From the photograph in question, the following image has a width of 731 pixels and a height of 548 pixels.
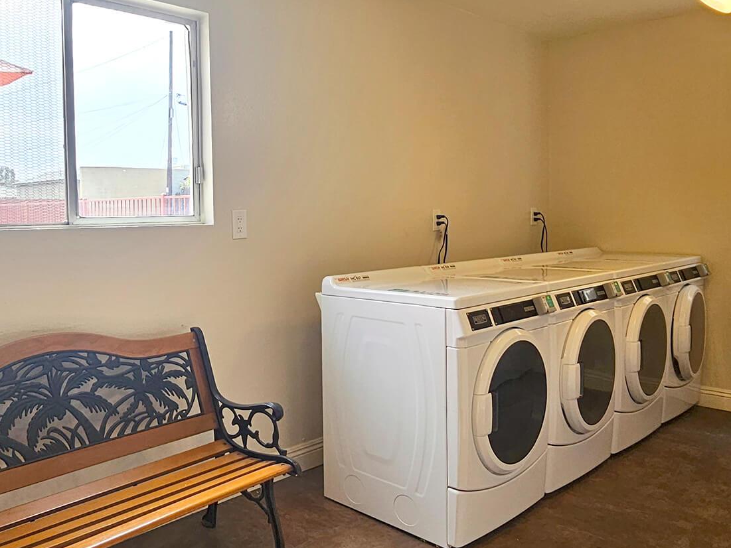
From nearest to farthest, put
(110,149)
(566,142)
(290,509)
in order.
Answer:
(110,149) < (290,509) < (566,142)

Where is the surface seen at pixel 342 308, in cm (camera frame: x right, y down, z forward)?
(-12, 13, 260)

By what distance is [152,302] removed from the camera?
2.33 metres

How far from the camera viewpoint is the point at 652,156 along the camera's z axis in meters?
4.42

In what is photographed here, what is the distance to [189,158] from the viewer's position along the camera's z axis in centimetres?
254

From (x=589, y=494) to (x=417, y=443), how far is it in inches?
38.5

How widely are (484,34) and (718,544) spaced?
2870mm

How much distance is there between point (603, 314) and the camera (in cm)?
312

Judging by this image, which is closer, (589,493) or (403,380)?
(403,380)

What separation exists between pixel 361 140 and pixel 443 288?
1042 mm

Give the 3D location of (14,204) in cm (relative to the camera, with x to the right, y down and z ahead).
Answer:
(-118, -23, 194)

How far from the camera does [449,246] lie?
3.93 metres

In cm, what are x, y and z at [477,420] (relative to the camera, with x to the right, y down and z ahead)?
(35, 50, 237)

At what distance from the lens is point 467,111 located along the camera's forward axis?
4.00m

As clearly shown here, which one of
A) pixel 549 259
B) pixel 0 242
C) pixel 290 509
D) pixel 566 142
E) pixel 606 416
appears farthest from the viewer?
pixel 566 142

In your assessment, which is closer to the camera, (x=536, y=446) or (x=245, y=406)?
(x=245, y=406)

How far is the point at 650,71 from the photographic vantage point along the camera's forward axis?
438 centimetres

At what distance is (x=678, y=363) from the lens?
396 cm

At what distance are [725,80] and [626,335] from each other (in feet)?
6.00

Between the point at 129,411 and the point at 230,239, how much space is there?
0.83 m

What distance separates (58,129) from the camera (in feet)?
6.74

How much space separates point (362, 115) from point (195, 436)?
1772 millimetres

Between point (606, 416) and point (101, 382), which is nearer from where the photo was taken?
point (101, 382)
